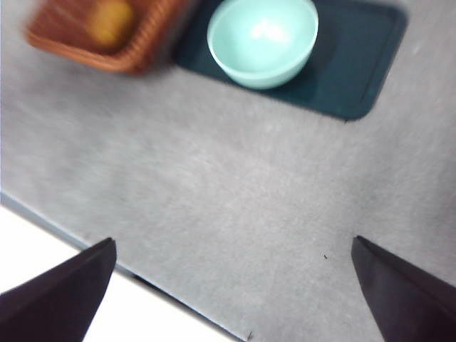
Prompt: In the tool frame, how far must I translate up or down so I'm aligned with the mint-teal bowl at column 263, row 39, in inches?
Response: The up/down move of the end effector in its own frame that lines it up with the mint-teal bowl at column 263, row 39 is 3.1 in up.

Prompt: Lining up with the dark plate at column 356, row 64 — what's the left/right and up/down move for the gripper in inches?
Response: It needs 5.6 in to the right and 2.0 in up.

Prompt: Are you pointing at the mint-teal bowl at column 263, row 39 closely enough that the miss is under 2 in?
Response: No.

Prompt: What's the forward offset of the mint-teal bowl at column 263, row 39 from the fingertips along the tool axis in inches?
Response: 12.9 in from the fingertips.

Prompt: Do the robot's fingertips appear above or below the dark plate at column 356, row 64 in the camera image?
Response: In the camera image, the robot's fingertips are below the dark plate at column 356, row 64.

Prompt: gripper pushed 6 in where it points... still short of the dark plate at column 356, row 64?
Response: Yes.

